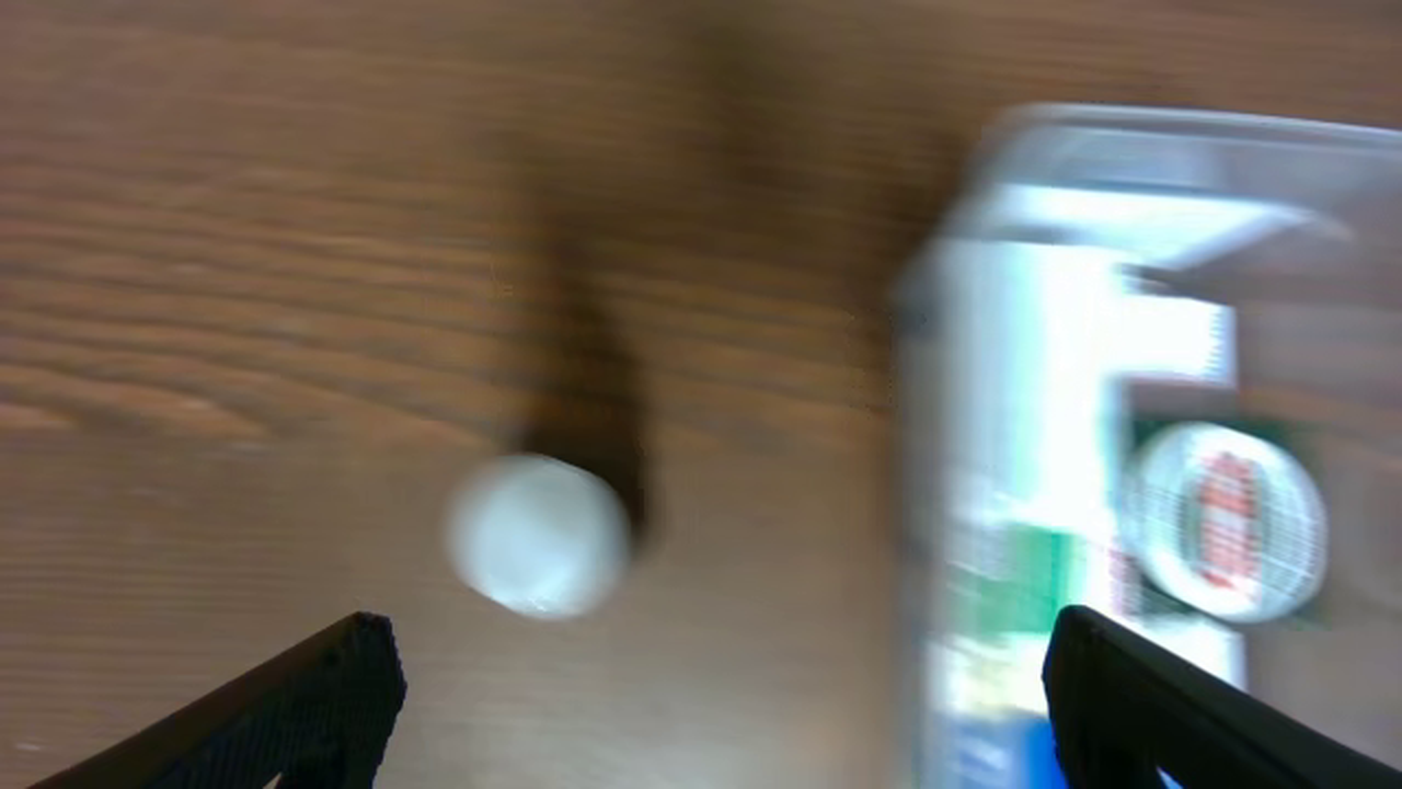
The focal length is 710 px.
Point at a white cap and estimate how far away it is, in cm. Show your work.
Location: (537, 522)
Edges: (510, 607), (564, 463)
Apparent span = √((564 − 510)² + (607 − 463)²) = 154 px
Real span ≈ 3.2 cm
Depth = focal length × real span / apparent span = 710 × 3.2 / 154 = 14.8 cm
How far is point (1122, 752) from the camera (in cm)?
8.0
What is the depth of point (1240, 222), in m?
0.222
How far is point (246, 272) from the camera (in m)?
0.253
